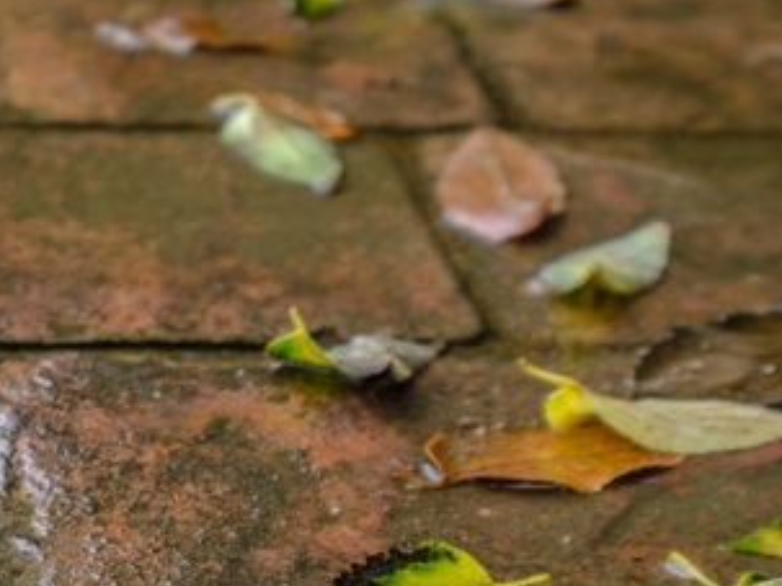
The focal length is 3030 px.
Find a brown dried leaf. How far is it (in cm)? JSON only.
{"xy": [540, 458], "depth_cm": 83.3}
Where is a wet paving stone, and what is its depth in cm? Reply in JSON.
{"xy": [127, 243], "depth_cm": 92.3}
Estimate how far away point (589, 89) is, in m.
1.044
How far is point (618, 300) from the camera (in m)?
0.914
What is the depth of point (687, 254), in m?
0.938
